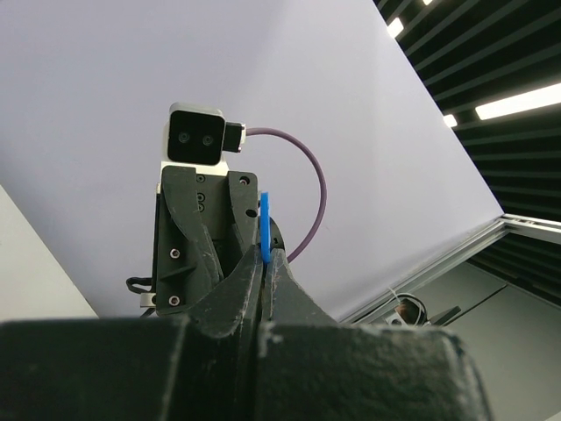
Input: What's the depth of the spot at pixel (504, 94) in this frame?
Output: 94.5 in, roughly.
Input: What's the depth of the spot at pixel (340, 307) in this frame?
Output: 33.3 in, roughly.
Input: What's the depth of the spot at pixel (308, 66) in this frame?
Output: 30.9 in, roughly.
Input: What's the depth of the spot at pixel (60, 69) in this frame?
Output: 29.9 in, roughly.
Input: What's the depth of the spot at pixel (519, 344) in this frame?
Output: 110.1 in, roughly.
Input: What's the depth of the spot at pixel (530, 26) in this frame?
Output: 76.7 in, roughly.
